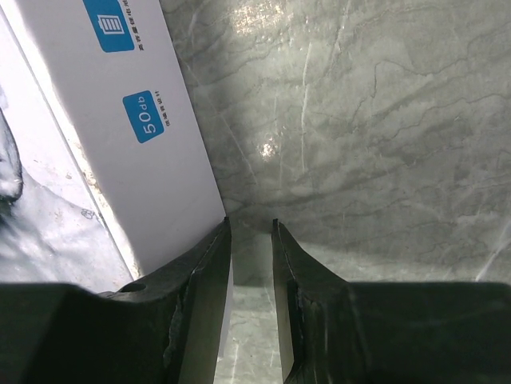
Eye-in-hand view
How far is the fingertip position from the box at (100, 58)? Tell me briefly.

The Euclidean distance from the gripper fingertips to the box at (100, 58) is 91 mm.

